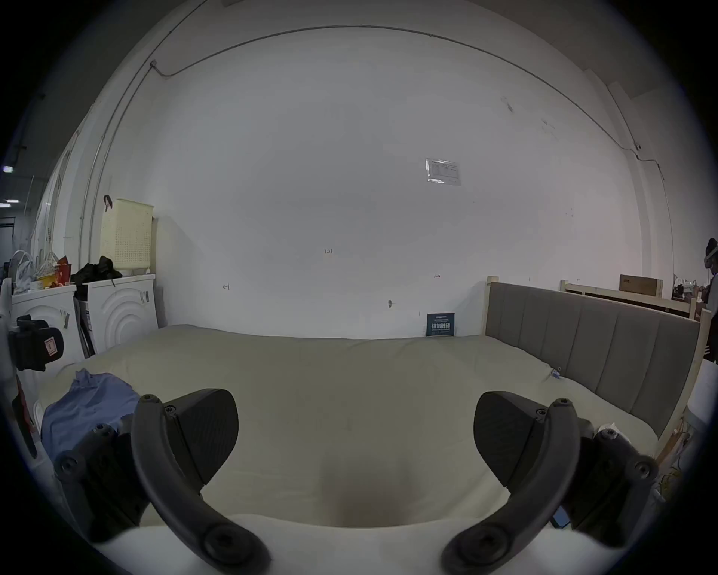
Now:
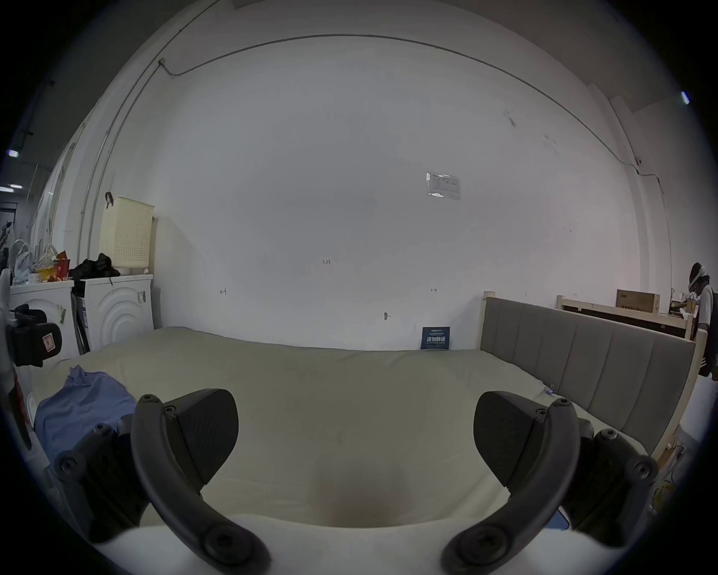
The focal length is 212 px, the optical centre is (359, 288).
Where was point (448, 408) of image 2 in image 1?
[455, 393]
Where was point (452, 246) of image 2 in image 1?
[454, 232]
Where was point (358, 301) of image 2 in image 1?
[361, 290]
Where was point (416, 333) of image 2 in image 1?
[420, 320]
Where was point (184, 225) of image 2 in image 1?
[183, 223]
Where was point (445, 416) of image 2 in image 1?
[452, 401]
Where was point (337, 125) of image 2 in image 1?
[333, 116]
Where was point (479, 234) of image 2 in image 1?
[481, 219]
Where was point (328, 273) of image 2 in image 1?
[330, 263]
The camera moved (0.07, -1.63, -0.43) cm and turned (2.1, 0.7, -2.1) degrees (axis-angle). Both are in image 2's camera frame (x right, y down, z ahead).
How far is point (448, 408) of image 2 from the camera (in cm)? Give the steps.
In image 1: (455, 393)
Lens distortion: too large to triangulate
Depth by eye ~ 54.7 cm
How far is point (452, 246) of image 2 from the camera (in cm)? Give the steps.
In image 1: (454, 232)
Lens distortion: too large to triangulate
Depth by eye ~ 114.5 cm
